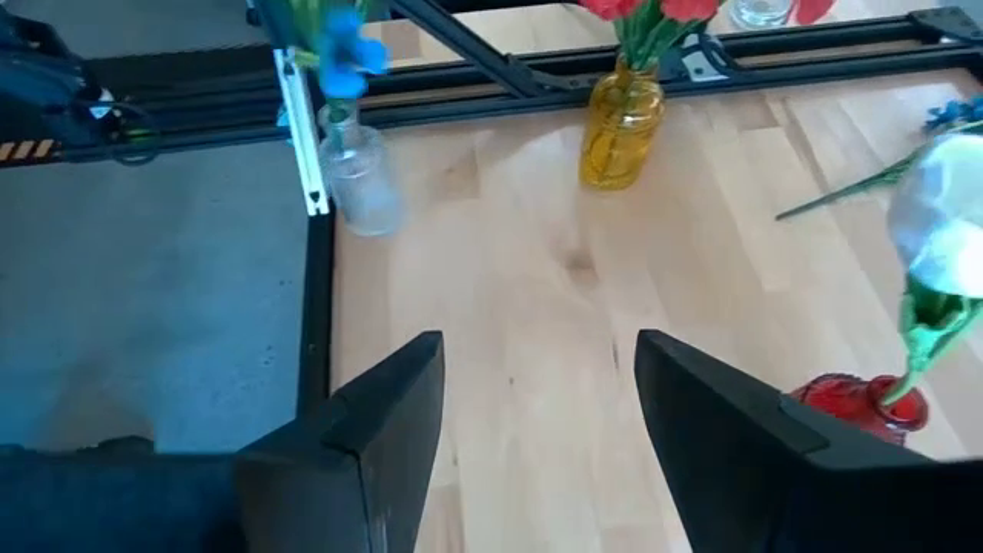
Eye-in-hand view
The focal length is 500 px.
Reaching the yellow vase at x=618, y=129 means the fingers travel 4.0 inches to the right, 0.7 inches up and 14.1 inches forward.
